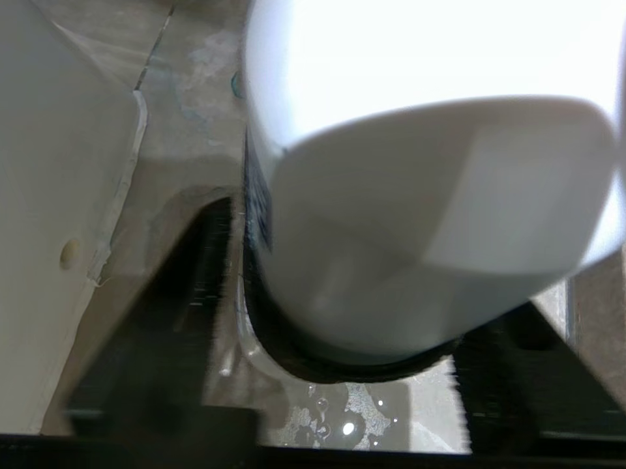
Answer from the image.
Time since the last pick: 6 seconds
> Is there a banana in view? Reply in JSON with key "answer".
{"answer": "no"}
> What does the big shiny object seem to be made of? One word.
Plastic
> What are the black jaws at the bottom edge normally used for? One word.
Gripping
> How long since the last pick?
6 seconds
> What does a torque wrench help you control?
How tight a bolt is
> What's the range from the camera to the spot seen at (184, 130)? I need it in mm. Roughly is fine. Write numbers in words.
Three hundred ten millimetres
